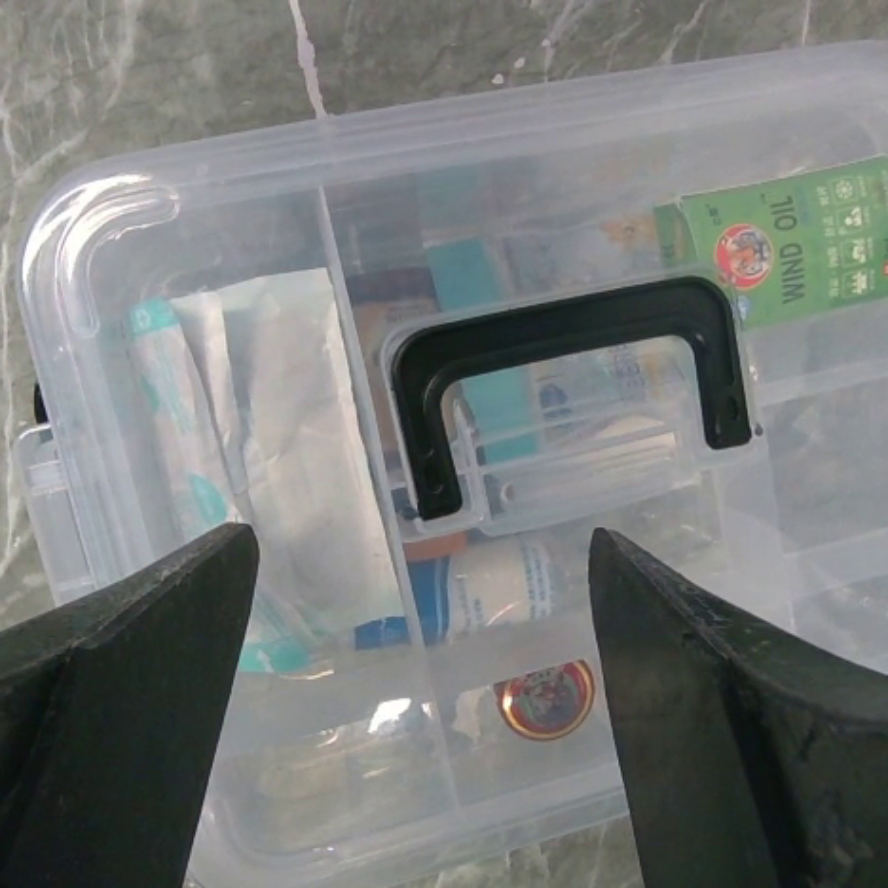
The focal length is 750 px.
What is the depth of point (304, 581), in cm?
16.3
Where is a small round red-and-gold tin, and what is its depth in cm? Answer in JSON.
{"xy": [543, 703], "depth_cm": 19.1}
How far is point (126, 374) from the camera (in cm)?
15.2
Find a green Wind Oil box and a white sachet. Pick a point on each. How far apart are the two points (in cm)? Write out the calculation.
Green Wind Oil box: pixel (788, 234), depth ≈ 17.5 cm
White sachet: pixel (291, 433), depth ≈ 16.1 cm
Offset in the image plane ≈ 12.4 cm
Depth offset = 17.5 - 16.1 = 1.4 cm
Straight-line distance = √(offset in the image plane² + depth offset²) = √(12.4² + 1.4²) = 12.5 cm
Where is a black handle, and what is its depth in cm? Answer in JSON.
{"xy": [566, 323], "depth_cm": 16.1}
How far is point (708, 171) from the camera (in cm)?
16.8
